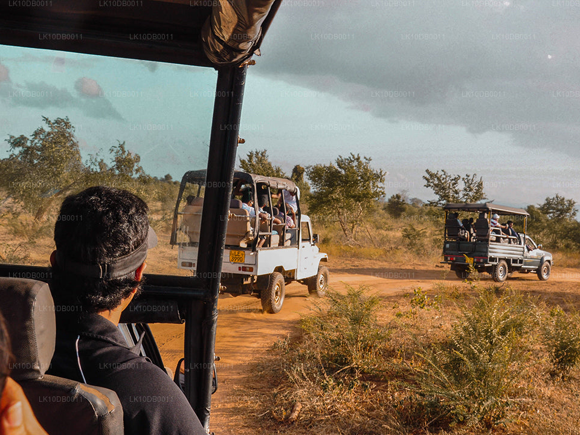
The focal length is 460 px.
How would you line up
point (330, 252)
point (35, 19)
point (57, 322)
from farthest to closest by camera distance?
point (330, 252) > point (35, 19) > point (57, 322)

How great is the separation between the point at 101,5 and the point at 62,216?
95 cm

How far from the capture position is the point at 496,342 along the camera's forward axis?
4.65 m

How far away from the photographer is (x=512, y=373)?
4593mm

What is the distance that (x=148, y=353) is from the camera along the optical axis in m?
2.76

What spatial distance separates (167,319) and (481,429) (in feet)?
10.2

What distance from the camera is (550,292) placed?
1308 cm

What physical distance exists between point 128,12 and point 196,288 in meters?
1.28

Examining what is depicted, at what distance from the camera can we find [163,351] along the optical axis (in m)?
5.91

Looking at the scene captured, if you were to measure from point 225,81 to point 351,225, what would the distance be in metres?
22.7

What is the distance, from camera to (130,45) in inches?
81.4

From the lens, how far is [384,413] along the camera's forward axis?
4277 mm

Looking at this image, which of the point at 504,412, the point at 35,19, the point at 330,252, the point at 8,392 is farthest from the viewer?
the point at 330,252

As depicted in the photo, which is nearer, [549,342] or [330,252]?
[549,342]

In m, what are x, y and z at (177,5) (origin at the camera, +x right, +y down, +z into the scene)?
(-0.47, -0.89, 1.96)

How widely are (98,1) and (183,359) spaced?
1.74 m

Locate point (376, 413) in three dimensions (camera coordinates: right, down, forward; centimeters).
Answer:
(81, 185, 436)

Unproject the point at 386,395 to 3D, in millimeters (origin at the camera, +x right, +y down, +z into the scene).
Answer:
(988, 1825, 4744)

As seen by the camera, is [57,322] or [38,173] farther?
[38,173]

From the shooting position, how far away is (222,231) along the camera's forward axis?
7.29 ft

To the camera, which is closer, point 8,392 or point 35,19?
point 8,392

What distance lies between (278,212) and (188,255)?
23.2ft

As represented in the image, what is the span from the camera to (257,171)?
2380 centimetres
